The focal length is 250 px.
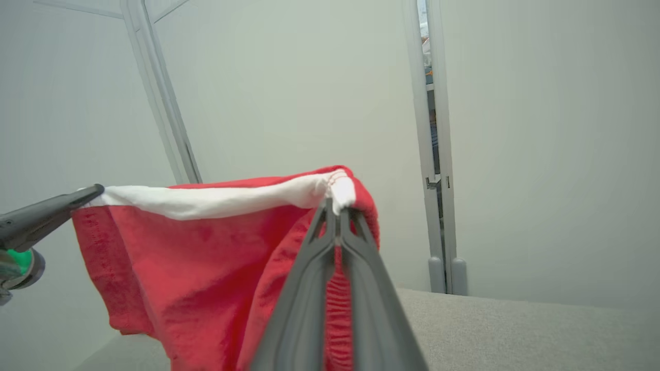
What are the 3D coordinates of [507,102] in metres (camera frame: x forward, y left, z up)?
(0.605, -0.429, 0.199)

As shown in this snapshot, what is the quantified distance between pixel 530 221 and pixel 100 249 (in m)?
0.853

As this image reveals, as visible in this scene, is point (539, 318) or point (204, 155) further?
point (204, 155)

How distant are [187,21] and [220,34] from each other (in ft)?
0.535

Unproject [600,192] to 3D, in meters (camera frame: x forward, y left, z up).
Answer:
(0.571, -0.635, -0.019)

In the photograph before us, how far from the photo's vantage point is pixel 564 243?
0.634 meters

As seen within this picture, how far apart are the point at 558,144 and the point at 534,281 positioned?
382mm

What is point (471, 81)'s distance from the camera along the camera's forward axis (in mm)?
625

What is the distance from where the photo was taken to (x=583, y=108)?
0.543m

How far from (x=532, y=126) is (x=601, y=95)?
0.137 m

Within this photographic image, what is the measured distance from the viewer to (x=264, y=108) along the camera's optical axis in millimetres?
900

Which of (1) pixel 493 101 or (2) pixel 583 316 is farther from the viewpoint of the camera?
(1) pixel 493 101

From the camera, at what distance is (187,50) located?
3.093 feet

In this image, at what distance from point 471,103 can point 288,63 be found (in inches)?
21.78

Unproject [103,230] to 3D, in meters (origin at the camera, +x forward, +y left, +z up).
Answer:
(0.226, 0.206, -0.042)

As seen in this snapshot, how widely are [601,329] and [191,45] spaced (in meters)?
1.294

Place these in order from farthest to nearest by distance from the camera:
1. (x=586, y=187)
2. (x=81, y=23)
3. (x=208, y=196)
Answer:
(x=81, y=23), (x=586, y=187), (x=208, y=196)

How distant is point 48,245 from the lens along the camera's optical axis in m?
0.683

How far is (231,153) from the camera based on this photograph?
102.4 cm

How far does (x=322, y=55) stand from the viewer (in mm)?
766

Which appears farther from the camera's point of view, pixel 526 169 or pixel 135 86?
pixel 135 86

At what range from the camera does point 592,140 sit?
1.814ft

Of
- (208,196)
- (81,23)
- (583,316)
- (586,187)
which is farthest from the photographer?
(81,23)
